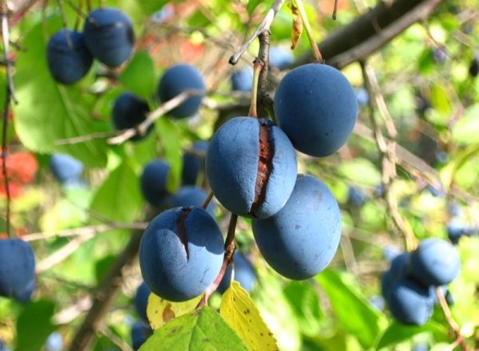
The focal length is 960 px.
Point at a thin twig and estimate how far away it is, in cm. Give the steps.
Location: (386, 154)
Opposite edges: (362, 61), (407, 250)
Span in the image = √((407 - 362)² + (250 - 61)²) = 194 px
Physical span ≈ 8.6 cm
Depth = focal length × physical span / span in the image = 960 × 8.6 / 194 = 42.6 cm
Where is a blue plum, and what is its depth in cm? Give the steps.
Location: (301, 230)
Opposite edges: (280, 274), (323, 183)
Span in the image = √((323 - 280)² + (274 - 183)²) = 101 px
Physical span ≈ 2.9 cm
Depth = focal length × physical span / span in the image = 960 × 2.9 / 101 = 27.6 cm
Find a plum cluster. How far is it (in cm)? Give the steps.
Location: (250, 187)
Opposite edges: (154, 292), (346, 80)
Span in the image = √((346 - 154)² + (292 - 80)²) = 286 px
Physical span ≈ 8.1 cm
Depth = focal length × physical span / span in the image = 960 × 8.1 / 286 = 27.2 cm
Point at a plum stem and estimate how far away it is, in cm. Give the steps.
Location: (225, 261)
Opposite edges: (199, 309), (237, 214)
Span in the image = √((237 - 199)² + (309 - 214)²) = 102 px
Physical span ≈ 3.0 cm
Depth = focal length × physical span / span in the image = 960 × 3.0 / 102 = 28.2 cm
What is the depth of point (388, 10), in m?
0.435
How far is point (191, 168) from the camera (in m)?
0.555
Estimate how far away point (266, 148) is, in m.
0.262
